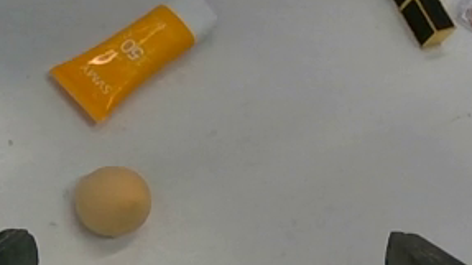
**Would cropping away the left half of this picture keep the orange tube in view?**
No

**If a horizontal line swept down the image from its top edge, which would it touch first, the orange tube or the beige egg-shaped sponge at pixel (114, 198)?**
The orange tube

